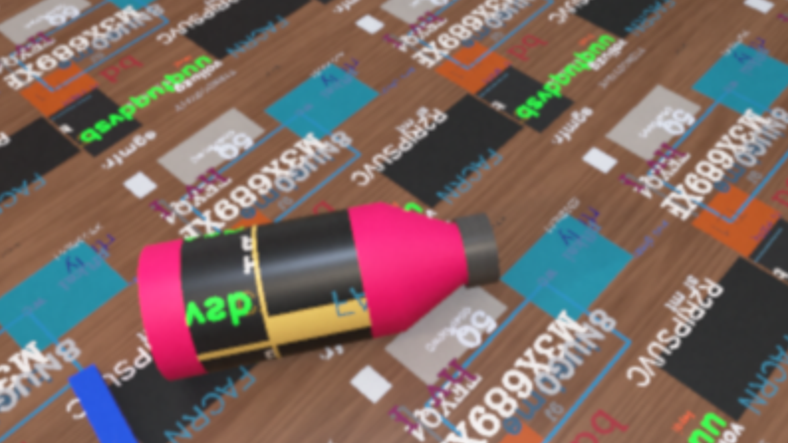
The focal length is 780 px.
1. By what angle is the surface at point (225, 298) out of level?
~33 deg
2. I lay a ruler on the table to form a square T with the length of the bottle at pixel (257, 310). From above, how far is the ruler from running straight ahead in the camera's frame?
~11 deg
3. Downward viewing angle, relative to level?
~53 deg
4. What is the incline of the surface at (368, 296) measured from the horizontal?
~54 deg
